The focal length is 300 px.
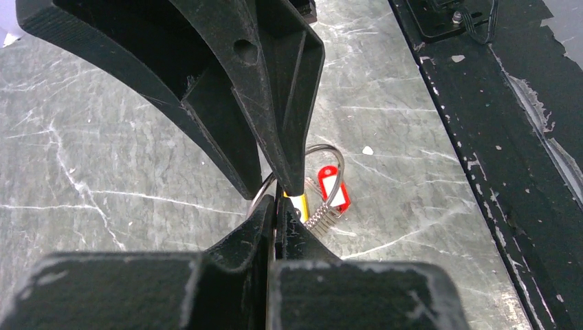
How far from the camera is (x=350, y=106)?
1.011 ft

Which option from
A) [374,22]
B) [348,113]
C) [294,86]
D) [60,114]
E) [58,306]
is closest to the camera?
[58,306]

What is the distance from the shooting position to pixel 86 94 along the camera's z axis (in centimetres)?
44.9

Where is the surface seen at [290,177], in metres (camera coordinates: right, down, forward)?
(0.000, 0.005, 0.140)

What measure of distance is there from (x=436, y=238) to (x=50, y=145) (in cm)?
51.3

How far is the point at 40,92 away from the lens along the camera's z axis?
487 mm

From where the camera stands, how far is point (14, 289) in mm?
349

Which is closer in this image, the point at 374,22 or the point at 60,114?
the point at 374,22

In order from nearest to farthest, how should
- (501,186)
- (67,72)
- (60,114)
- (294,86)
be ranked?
(294,86), (501,186), (60,114), (67,72)

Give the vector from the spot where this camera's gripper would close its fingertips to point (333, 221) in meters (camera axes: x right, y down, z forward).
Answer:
(0.044, 0.032, 0.120)

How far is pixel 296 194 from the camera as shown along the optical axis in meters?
0.148

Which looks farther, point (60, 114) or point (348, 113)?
point (60, 114)

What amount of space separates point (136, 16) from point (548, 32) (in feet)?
1.130

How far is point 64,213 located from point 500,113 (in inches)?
19.49

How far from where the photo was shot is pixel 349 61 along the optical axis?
0.330 m

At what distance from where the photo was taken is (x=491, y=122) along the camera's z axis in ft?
0.856

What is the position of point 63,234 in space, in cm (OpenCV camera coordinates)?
(-27.7, 8.3, 35.7)

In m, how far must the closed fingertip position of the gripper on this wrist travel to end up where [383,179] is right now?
0.152

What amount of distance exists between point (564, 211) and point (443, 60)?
0.168 metres

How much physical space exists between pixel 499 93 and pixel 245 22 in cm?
27.1

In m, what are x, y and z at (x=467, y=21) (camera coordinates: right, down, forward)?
(0.177, -0.146, 0.294)

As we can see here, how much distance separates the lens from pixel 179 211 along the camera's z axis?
0.322m

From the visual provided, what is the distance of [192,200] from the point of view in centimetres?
32.2

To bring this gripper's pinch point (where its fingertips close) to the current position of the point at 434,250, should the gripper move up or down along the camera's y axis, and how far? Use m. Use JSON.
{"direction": "down", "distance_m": 0.050}

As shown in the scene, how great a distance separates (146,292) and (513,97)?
12.79 inches

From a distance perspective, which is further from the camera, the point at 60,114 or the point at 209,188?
the point at 60,114

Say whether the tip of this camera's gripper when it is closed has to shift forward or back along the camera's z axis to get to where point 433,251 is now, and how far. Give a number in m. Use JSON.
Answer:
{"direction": "forward", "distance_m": 0.089}
